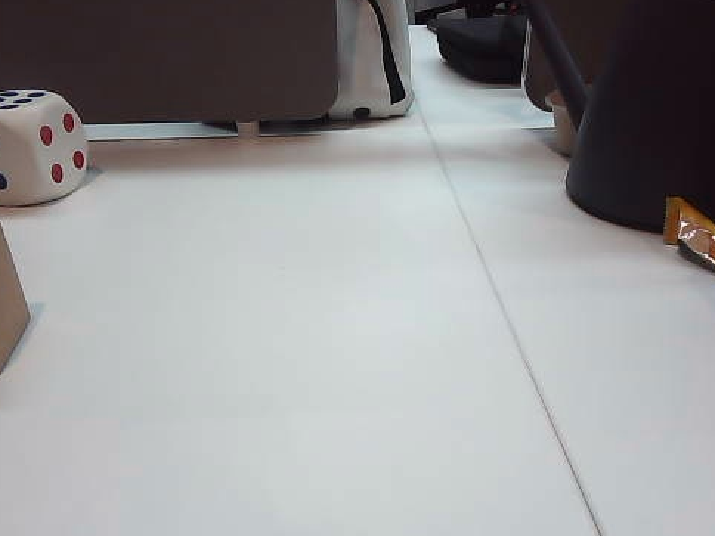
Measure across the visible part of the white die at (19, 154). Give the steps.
Real size ~ 10.2 cm
Endpoints: (16, 91), (22, 206)
Size in the image = sqrt((22 - 16)**2 + (206 - 91)**2) = 115 px
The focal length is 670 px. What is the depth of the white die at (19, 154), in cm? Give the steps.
Distance from the camera = focal length * real size / size in the image = 670 * 10.2 / 115 = 59.4 cm
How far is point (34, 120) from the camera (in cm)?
55.5
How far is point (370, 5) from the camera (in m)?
0.72
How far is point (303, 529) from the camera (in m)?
0.28
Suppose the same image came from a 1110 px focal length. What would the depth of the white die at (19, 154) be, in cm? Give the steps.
Distance from the camera = focal length * real size / size in the image = 1110 * 10.2 / 115 = 98.5 cm
